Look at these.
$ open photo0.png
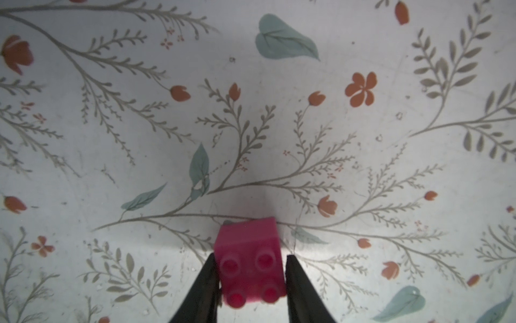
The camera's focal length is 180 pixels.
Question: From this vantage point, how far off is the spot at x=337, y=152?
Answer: 3.8 inches

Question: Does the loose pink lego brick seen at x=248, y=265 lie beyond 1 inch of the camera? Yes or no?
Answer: yes

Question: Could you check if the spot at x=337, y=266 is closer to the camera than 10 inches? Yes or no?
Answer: yes

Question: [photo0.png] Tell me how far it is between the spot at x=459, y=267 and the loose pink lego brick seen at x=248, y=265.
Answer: 5.1 inches

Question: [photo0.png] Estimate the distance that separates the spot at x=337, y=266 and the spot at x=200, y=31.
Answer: 5.6 inches

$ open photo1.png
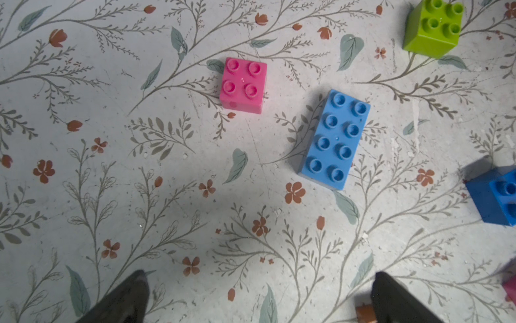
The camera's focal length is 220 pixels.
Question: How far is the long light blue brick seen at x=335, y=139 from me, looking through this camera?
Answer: 6.2 inches

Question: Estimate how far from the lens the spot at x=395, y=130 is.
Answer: 7.0 inches

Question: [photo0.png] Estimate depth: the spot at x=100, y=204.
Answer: 4.0 inches

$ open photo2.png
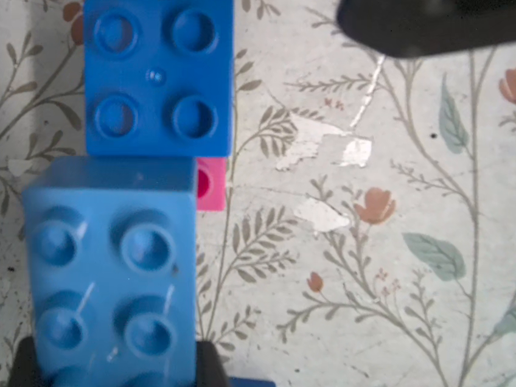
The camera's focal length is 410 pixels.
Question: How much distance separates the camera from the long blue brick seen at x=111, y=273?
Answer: 2.8 inches

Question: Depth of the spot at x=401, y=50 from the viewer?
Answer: 2.9 inches

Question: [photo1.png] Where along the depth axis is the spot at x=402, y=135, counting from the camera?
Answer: 6.9 inches

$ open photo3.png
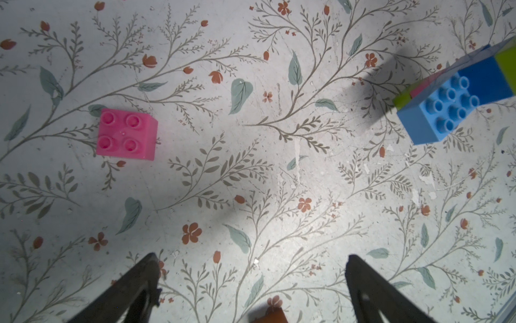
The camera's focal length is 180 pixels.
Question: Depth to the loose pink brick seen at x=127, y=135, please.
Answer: 5.1 inches

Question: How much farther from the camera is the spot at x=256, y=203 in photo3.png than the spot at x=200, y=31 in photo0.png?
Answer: 3.0 inches

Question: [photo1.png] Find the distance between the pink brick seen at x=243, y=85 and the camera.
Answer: 6.4 inches

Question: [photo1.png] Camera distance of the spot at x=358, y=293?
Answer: 6.5 inches

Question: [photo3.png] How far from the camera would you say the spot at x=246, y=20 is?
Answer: 6.8 inches

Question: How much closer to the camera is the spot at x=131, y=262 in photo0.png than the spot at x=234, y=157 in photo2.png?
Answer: 1.6 inches

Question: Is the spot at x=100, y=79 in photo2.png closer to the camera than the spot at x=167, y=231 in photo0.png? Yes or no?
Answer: yes

